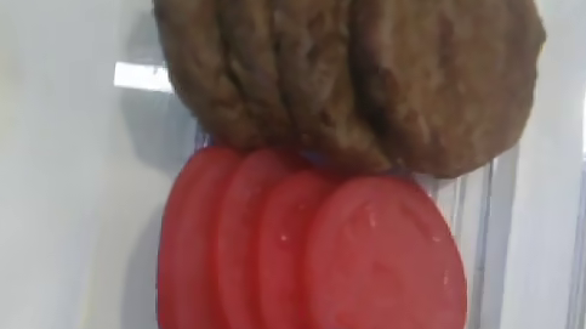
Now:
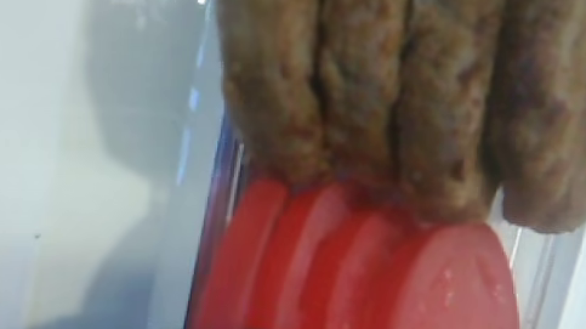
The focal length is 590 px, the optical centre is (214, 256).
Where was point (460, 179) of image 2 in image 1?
[331, 125]
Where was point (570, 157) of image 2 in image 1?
[425, 110]
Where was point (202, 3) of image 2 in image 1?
hidden
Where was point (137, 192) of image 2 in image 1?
[159, 183]
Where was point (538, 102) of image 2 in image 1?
[374, 71]
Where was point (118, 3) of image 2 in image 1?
[141, 62]
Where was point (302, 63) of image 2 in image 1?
[213, 60]
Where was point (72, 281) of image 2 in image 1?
[117, 247]
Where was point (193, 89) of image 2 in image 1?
hidden
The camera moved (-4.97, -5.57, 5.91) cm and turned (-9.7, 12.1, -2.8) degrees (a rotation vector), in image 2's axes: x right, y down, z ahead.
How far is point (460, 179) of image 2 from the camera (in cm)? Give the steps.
In image 1: (331, 125)
Lens distortion: small
Corrected for the turn = (331, 125) rotated by (9.7, -12.1, 2.8) degrees = (216, 22)
Parallax in x = 216 − 460 = -244 px
Pixels from centre = 216 − 214 = 2 px
Depth = (focal length × move right − pixels from centre × move ahead) ÷ parallax = (590 × (-4.97) − 2 × 5.91) ÷ (-244) = (-2932.3 − 11.82) ÷ (-244) = -2944.12 ÷ (-244) = 12.1 cm
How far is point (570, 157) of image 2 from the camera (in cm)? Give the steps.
In image 1: (425, 110)
Lens distortion: small
Corrected for the turn = (425, 110) rotated by (9.7, -12.1, 2.8) degrees = (309, 17)
Parallax in x = 309 − 570 = -261 px
Pixels from centre = 309 − 214 = 95 px
Depth = (focal length × move right − pixels from centre × move ahead) ÷ parallax = (590 × (-4.97) − 95 × 5.91) ÷ (-261) = (-2932.3 − 561.45) ÷ (-261) = -3493.75 ÷ (-261) = 13.4 cm
